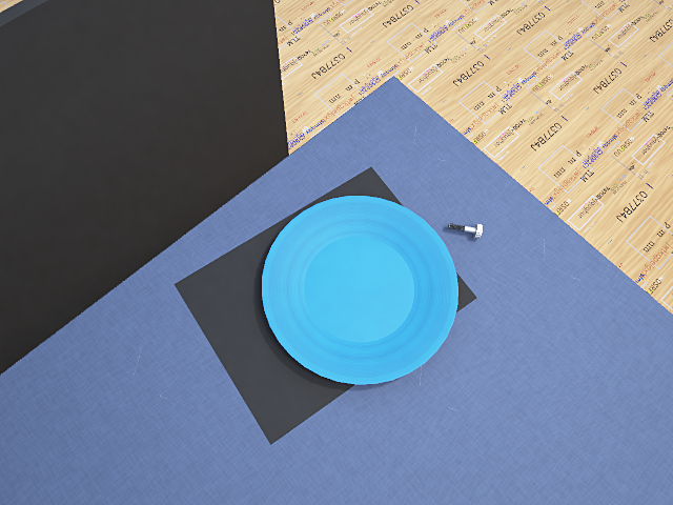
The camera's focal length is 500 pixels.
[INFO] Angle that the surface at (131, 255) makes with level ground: 90°
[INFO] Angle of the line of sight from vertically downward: 21°
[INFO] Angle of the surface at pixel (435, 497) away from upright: 90°
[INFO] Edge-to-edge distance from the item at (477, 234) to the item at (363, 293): 2.5 centimetres
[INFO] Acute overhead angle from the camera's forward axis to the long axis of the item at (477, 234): 84°
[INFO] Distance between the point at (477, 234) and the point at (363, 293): 16.9 centimetres
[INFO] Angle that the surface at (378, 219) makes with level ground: 19°
